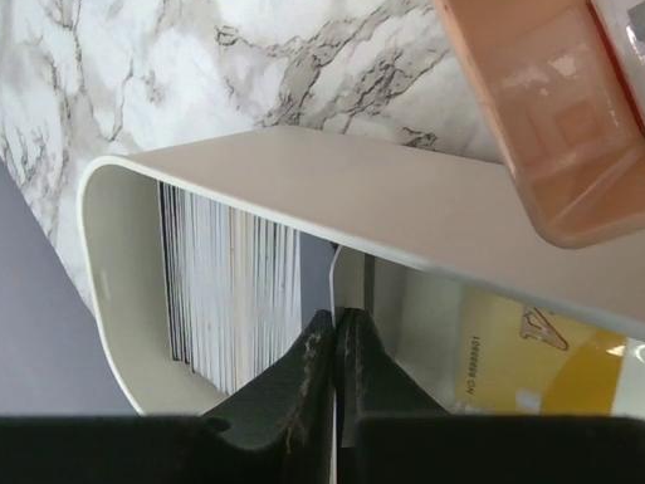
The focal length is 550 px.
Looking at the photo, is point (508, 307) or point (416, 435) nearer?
point (416, 435)

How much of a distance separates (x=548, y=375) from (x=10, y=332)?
385mm

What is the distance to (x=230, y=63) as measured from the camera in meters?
0.233

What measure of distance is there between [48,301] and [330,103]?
0.328 metres

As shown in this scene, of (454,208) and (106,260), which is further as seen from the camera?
(106,260)

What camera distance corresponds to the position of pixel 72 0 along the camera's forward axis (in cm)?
29.4

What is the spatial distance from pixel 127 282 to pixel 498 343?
128 millimetres

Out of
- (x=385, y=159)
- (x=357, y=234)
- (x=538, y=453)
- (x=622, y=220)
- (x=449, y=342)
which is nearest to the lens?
(x=538, y=453)

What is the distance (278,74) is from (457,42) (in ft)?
0.498

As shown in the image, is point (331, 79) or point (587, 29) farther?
point (331, 79)

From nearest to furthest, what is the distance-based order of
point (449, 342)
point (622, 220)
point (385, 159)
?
point (622, 220) < point (385, 159) < point (449, 342)

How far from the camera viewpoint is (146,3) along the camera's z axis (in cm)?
25.6

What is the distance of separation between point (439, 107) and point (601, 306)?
0.356ft

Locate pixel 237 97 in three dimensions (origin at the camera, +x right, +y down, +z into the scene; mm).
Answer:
(-36, -61, 237)

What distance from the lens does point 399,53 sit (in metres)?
0.181

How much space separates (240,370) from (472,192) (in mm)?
104

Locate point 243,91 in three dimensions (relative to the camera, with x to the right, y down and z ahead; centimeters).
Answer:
(-3.3, -6.3, 23.3)

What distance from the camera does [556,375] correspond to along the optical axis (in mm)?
168

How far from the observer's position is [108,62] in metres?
0.291

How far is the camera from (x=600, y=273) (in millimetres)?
94

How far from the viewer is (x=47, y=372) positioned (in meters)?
0.412

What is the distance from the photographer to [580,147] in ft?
0.312

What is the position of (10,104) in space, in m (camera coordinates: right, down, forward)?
(-0.205, -0.090, 0.378)
